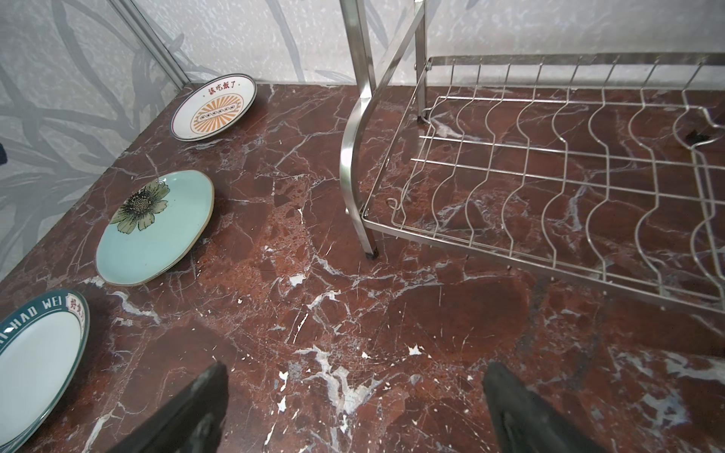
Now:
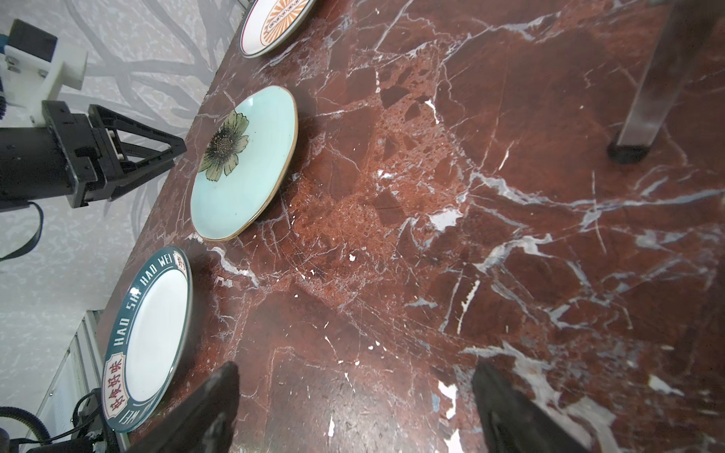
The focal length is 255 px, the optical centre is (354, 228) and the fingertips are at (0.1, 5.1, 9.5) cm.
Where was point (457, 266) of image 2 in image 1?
[299, 306]
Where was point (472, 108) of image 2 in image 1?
[319, 219]
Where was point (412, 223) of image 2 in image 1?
[279, 281]
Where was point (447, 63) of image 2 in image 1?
[312, 190]
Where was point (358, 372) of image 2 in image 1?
[232, 375]
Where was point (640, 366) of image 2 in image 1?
[360, 348]
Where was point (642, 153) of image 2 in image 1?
[374, 256]
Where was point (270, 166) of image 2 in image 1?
[185, 230]
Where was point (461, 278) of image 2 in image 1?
[300, 312]
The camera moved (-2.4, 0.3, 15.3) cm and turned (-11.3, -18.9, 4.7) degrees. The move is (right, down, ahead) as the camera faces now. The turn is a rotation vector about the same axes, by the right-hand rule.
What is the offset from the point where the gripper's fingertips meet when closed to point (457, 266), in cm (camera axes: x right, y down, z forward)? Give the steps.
Match in image 1: (299, 306)
Lens distortion: small
With the camera's turn undone = (299, 306) rotated by (11.3, 18.9, -4.7) degrees = (389, 253)
Shift in x = 389 - 457 = -68 px
Pixels from centre = 389 - 354 = 35 px
Depth = (focal length · move right - pixels from centre · move ahead) / shift = (255 · (-2.4) - 35 · 15.3) / (-68) = (-612 - 535.5) / (-68) = -1147.5 / (-68) = 16.9 cm
Right of the camera = (x - centre x) · depth / focal length = (457 - 354) · 16.9 / 255 = 6.8 cm
Down from the camera = (y - centre y) · depth / focal length = (266 - 228) · 16.9 / 255 = 2.5 cm
From the fingertips = (right, down, depth) - fingertips = (6.8, 2.5, 16.9) - (0.1, 5.1, 9.5) = (6.7, -2.6, 7.4) cm
Between the fingers? no
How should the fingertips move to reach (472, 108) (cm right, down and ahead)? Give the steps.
Match in image 1: (319, 219)
Lens distortion: small
With the camera's turn undone = (319, 219) rotated by (11.3, 18.9, -4.7) degrees = (402, 166)
Shift in x = 402 - 472 = -70 px
Pixels from centre = 402 - 354 = 48 px
Depth = (focal length · move right - pixels from centre · move ahead) / shift = (255 · (-2.4) - 48 · 15.3) / (-70) = (-612 - 734.4) / (-70) = -1346.4 / (-70) = 19.2 cm
Right of the camera ≈ 9.0 cm
Down from the camera ≈ -8.4 cm
From the fingertips = (right, down, depth) - fingertips = (9.0, -8.4, 19.2) - (0.1, 5.1, 9.5) = (8.9, -13.5, 9.7) cm
Between the fingers? no
